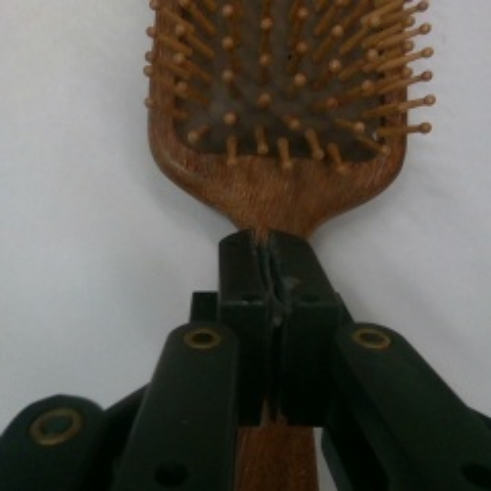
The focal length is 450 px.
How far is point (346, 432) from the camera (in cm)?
6.8
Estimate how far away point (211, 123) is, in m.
0.112
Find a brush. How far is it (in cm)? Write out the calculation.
Pixel: (281, 76)
Endpoints: (150, 119), (406, 119)
Size in pixels = 406 - 150 = 256 px
Real size ≈ 6.7 cm
Distance from the camera = focal length * real size / size in pixels = 450 * 6.7 / 256 = 11.8 cm
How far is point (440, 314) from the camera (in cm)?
14.6
